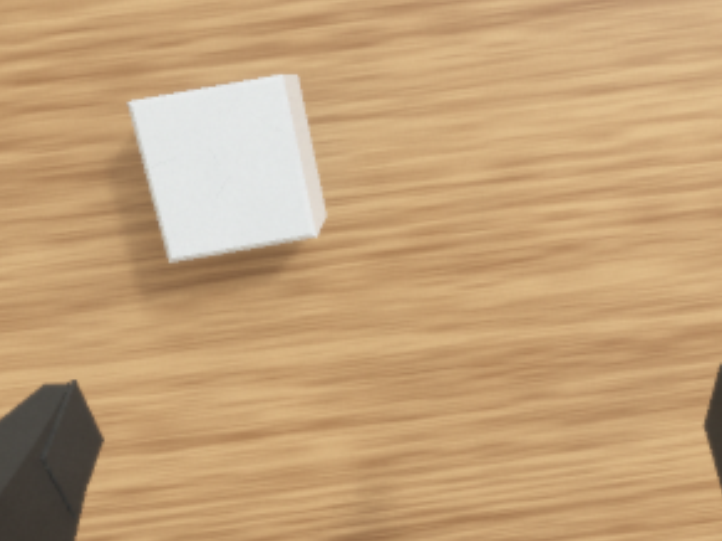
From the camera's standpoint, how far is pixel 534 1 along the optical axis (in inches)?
9.66

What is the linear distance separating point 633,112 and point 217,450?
0.161 meters

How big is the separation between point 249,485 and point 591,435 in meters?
0.109

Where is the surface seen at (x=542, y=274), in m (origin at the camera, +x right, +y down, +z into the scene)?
(0.054, 0.001, 0.261)

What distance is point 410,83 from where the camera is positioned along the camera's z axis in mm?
251

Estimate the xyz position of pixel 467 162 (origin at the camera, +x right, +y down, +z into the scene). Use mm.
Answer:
(31, -31, 255)

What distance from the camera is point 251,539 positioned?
0.930 feet

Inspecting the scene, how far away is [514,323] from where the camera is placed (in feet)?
0.869

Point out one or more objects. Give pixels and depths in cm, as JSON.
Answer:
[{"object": "block", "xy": [229, 167], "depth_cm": 22.1}]

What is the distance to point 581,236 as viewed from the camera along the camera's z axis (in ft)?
0.848

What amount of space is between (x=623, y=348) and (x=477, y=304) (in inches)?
1.87

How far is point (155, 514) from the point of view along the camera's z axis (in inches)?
11.13

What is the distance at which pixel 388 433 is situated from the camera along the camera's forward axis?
0.899 feet

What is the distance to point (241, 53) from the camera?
0.252 metres
